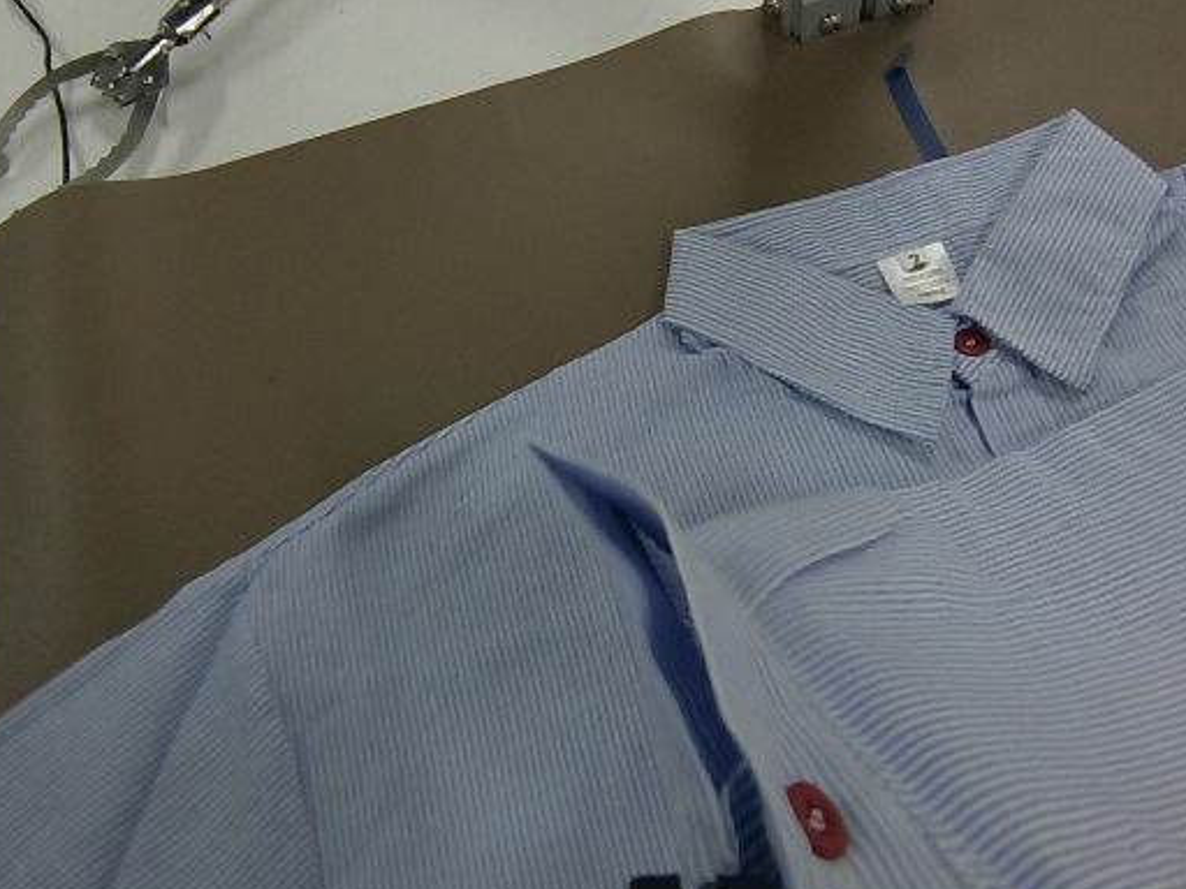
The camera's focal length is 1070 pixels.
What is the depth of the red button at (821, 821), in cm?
19.6
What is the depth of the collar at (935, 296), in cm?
39.4
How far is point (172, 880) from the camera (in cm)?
32.6
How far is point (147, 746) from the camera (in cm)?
34.7
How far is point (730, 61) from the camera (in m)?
0.466
